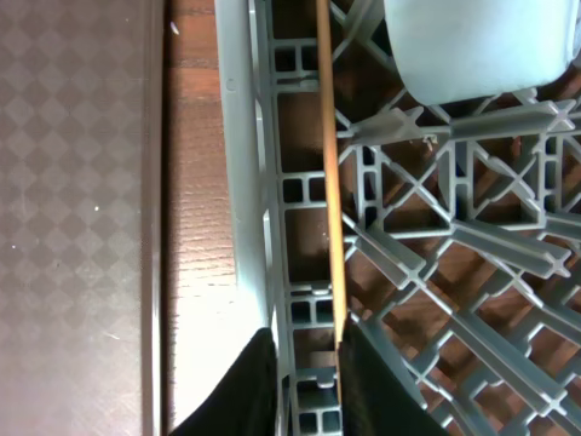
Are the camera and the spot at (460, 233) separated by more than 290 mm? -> nope
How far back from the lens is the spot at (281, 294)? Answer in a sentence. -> In this image, the depth of the spot at (281, 294) is roughly 203 mm.
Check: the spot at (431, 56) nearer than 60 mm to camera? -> nope
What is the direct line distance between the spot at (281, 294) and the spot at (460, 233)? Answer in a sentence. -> The direct distance between the spot at (281, 294) and the spot at (460, 233) works out to 99 mm.
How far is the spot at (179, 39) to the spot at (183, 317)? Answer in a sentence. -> The direct distance between the spot at (179, 39) and the spot at (183, 317) works out to 155 mm.
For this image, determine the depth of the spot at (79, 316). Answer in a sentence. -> The distance between the lens and the spot at (79, 316) is 227 mm.
